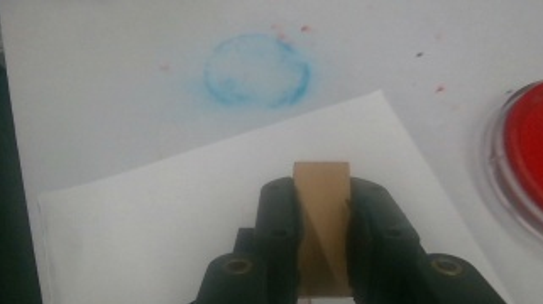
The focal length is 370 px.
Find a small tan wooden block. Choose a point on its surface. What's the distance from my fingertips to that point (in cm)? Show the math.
Where the fingertips would meet: at (319, 227), depth ~ 11.2 cm
Small tan wooden block: at (322, 178), depth ~ 10.4 cm
Ahead = object depth - fingertip depth = 10.4 - 11.2 = -0.8 cm
Right of the fingertips ~ 0.0 cm
Down from the fingertips ~ -1.5 cm
Distance = sqrt(ahead**2 + right**2 + down**2) = sqrt((-0.8)**2 + 0.0**2 + (-1.5)**2) = 1.7 cm
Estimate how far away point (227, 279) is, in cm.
7.0
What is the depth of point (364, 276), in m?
0.084
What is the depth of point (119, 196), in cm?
14.3
